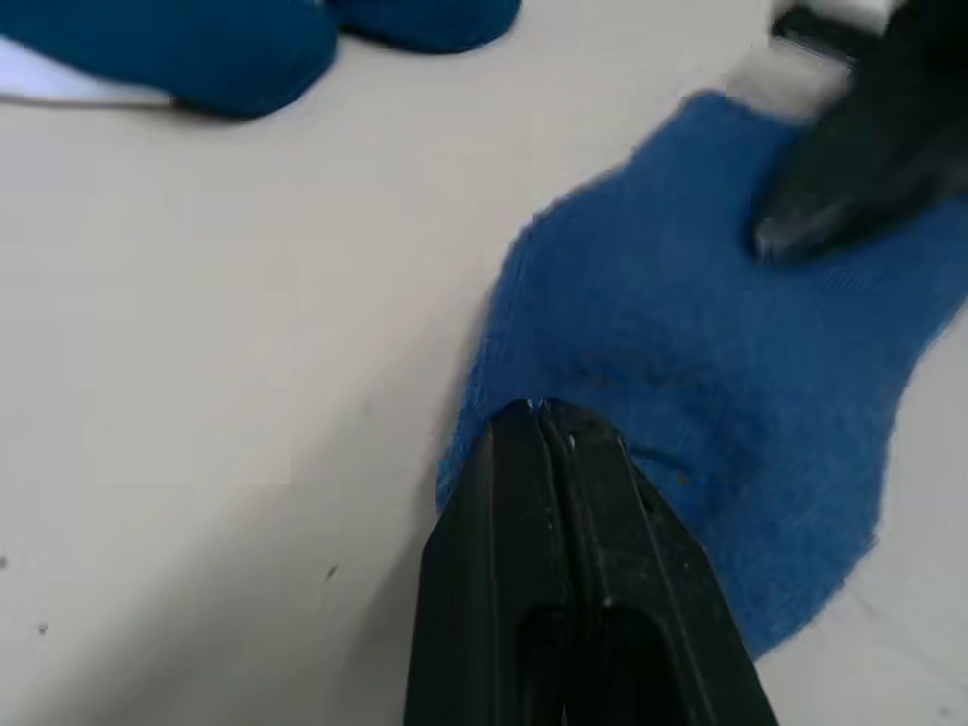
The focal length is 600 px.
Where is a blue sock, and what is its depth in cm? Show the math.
Location: (750, 381)
Edge pixels: (503, 272), (886, 441)
Span in pixels = √((886 - 503)² + (441 - 272)²) = 419 px
Physical span ≈ 7.4 cm
Depth = focal length · physical span / span in pixels = 600 · 7.4 / 419 = 10.6 cm
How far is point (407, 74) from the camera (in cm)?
17.2
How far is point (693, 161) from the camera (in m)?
0.14
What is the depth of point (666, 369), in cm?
10.5
